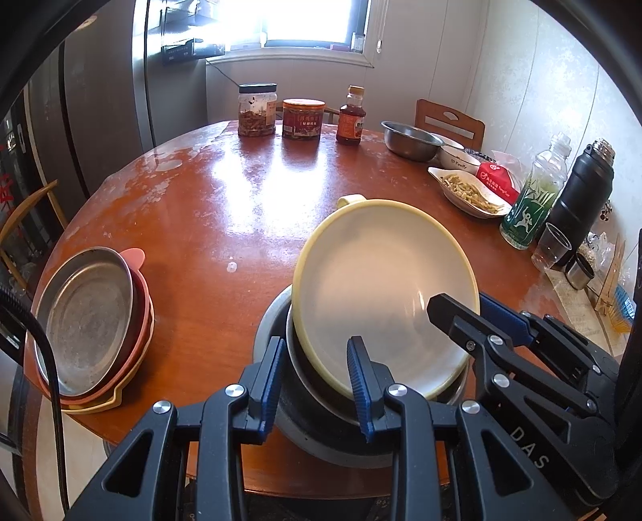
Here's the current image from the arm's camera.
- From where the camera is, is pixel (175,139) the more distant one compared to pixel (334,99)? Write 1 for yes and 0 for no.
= 0
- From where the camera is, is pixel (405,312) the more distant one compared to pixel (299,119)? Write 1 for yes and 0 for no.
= 0
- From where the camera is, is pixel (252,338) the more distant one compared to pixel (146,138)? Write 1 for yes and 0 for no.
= 0
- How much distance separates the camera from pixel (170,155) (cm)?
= 44.1
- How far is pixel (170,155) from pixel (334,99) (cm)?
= 107.4
